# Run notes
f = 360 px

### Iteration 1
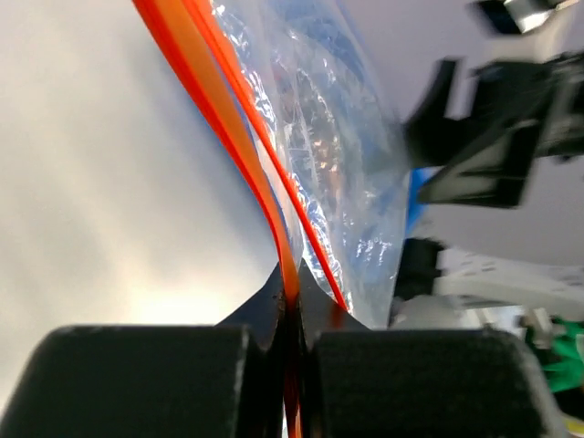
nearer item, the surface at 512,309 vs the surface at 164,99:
surface at 164,99

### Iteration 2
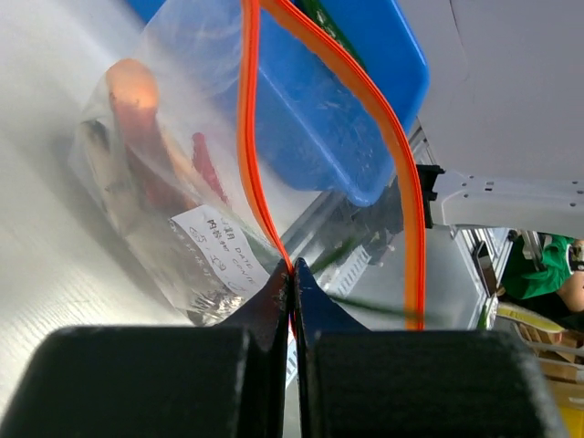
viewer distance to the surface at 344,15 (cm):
55
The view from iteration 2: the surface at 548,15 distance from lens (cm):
55

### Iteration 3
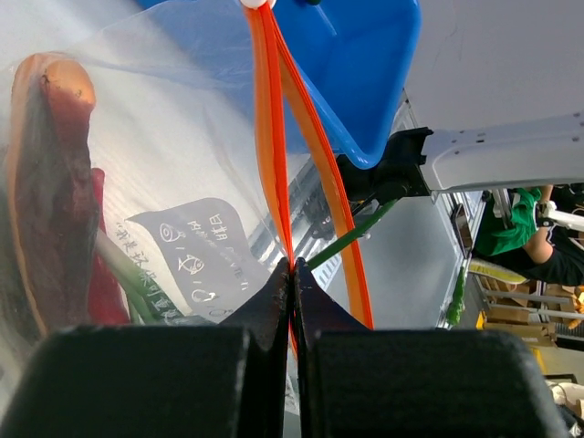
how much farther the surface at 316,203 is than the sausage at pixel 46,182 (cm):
24
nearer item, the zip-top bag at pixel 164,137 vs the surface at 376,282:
zip-top bag at pixel 164,137
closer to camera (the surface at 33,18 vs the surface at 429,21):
surface at 33,18
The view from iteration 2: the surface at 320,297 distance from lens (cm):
10

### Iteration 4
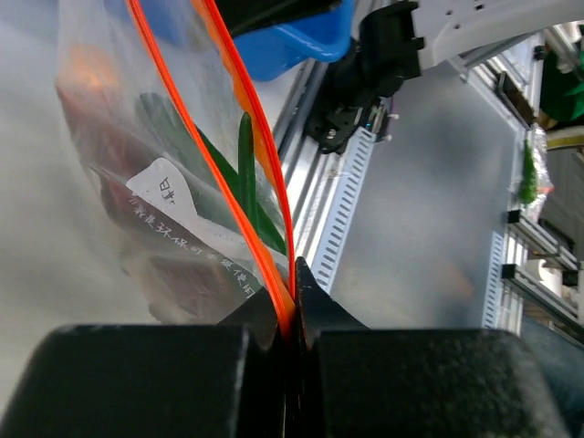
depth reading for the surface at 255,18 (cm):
19
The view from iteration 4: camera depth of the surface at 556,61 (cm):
113
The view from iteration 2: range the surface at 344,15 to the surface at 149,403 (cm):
63
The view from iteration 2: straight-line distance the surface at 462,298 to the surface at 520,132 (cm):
40
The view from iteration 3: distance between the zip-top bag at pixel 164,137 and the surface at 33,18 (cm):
13
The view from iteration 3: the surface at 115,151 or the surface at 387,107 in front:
surface at 115,151
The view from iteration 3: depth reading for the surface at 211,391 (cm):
3
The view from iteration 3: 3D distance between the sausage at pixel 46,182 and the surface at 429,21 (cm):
64
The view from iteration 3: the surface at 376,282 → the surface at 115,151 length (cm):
47
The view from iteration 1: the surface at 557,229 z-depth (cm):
73
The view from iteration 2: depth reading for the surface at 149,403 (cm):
3
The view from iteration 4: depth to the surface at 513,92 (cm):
83
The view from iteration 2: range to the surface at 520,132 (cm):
68
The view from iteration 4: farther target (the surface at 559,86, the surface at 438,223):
surface at 559,86
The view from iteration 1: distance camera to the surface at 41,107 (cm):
37
